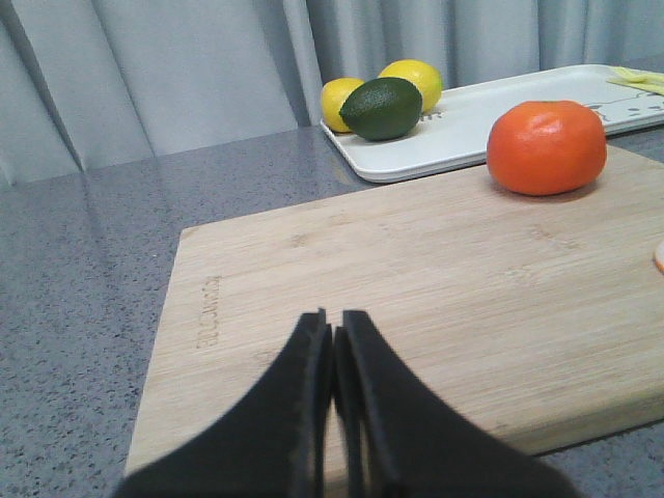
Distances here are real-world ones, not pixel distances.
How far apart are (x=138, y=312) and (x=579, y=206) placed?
0.269 metres

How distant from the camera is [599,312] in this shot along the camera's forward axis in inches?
8.35

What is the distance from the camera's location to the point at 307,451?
0.220ft

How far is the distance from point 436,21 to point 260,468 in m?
0.700

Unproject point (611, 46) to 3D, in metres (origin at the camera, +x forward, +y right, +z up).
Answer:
(0.749, 0.407, 0.262)

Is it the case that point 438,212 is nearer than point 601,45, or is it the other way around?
point 438,212

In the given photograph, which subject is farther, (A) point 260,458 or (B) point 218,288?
(B) point 218,288

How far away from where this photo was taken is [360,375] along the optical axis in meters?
0.089

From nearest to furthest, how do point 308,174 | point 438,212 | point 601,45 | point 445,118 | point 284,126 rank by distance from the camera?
point 438,212 < point 308,174 < point 445,118 < point 284,126 < point 601,45

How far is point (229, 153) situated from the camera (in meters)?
0.611

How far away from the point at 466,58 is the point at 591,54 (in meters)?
0.185

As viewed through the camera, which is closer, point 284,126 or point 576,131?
point 576,131

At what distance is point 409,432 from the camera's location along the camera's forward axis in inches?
2.71

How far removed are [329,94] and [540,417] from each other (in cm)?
46.7

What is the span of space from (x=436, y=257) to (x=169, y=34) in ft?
1.579

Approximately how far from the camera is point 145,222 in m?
0.442

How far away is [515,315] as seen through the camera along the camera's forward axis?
0.218m

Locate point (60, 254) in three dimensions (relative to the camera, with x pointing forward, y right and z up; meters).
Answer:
(0.406, -0.216, -0.023)

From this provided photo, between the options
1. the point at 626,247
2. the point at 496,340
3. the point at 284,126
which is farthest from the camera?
the point at 284,126

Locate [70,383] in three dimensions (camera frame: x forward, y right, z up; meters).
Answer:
(0.253, -0.129, -0.077)

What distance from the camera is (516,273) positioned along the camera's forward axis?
0.814 ft

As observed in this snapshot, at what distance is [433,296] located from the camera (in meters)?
0.241

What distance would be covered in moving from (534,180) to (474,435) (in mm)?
268
